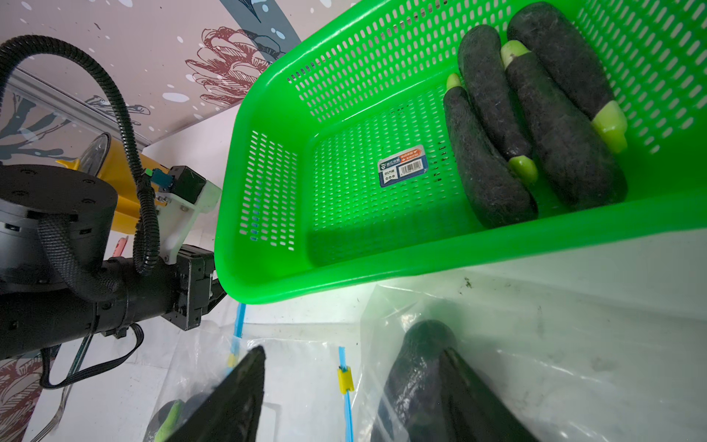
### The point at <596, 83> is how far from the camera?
186 mm

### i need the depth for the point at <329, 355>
252 mm

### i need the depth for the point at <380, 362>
225 mm

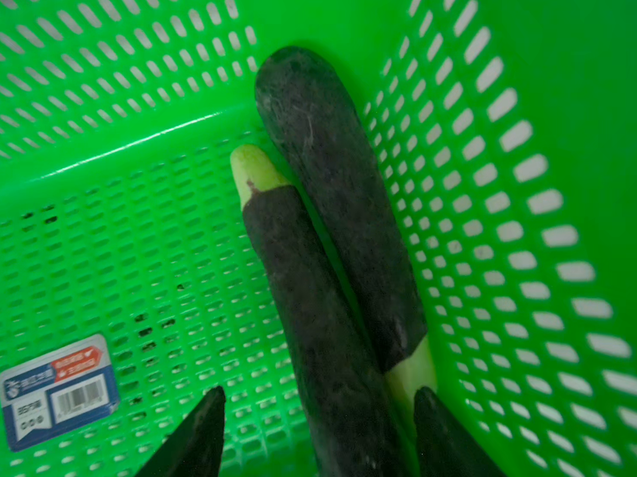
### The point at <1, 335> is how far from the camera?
142 mm

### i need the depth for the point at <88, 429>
134 mm

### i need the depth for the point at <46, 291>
143 mm

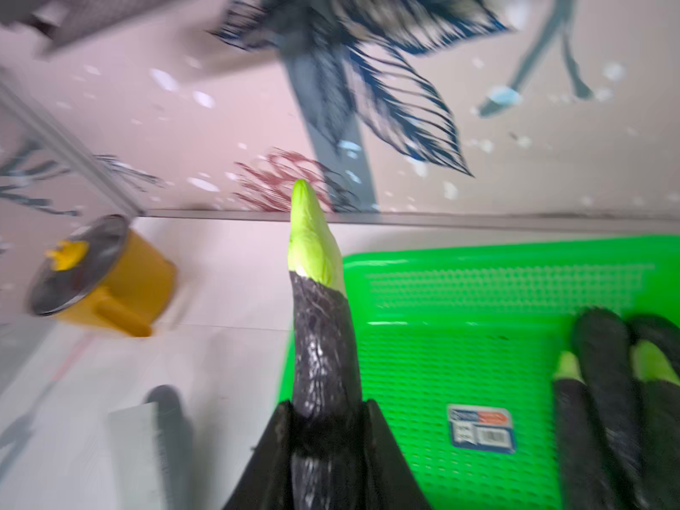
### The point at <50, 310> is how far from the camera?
374 mm

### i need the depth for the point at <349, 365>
86 mm

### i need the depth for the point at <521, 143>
354 mm

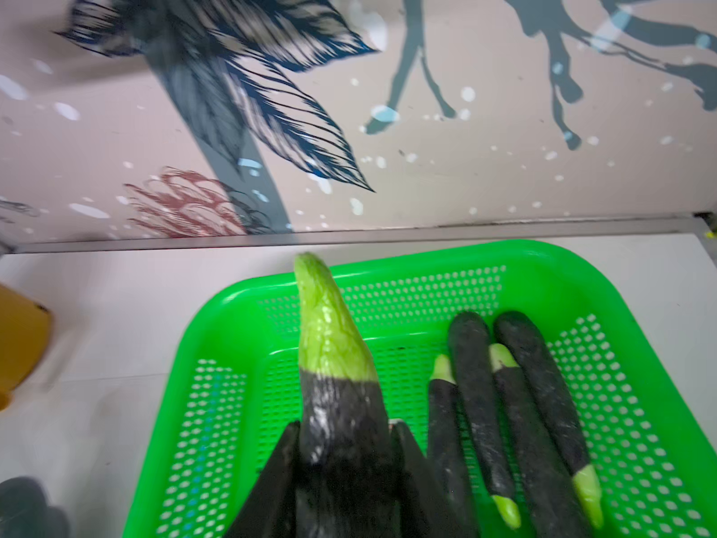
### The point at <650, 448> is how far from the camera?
206 mm

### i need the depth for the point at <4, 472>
335 mm

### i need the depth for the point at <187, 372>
267 mm

